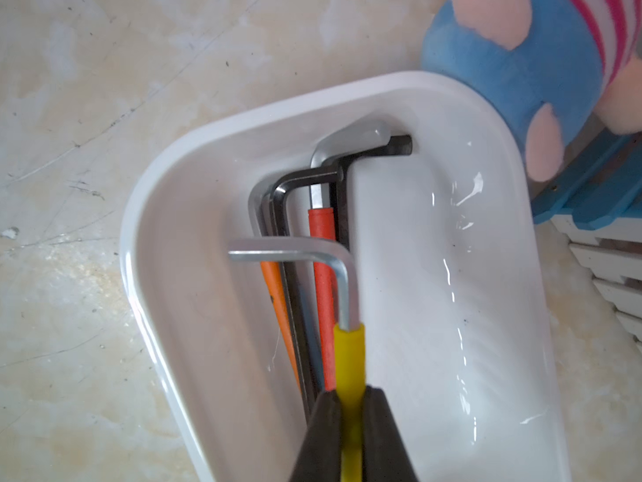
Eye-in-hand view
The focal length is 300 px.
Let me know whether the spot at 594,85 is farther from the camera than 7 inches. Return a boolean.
False
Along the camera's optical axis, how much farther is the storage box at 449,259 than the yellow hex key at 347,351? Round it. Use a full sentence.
Seen from the camera, the storage box at 449,259 lies further off than the yellow hex key at 347,351 by about 4 inches.
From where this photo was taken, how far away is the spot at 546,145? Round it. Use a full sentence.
The camera is separated from the spot at 546,145 by 5 inches.
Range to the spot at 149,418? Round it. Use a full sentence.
The spot at 149,418 lies at roughly 7 inches from the camera.
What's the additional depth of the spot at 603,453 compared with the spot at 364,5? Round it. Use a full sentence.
Along the optical axis, the spot at 603,453 lies beyond the spot at 364,5 by 2 inches.
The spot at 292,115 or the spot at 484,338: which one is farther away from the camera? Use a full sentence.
Out of the spot at 292,115 and the spot at 484,338, the one further from the camera is the spot at 484,338.
